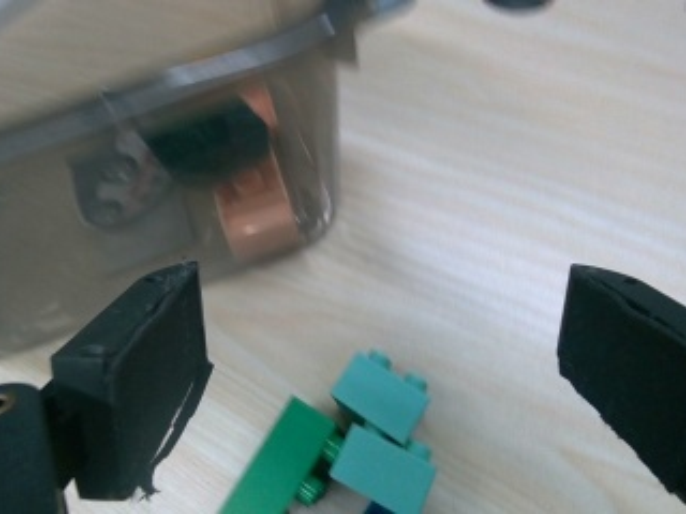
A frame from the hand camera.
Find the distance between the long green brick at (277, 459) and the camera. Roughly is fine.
It's 16 cm away.
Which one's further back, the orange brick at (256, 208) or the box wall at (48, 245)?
That's the orange brick.
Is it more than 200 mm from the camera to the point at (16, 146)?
No.
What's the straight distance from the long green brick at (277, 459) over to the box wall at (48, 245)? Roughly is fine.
The distance is about 11 cm.
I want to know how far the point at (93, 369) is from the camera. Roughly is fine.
Its depth is about 6 cm.
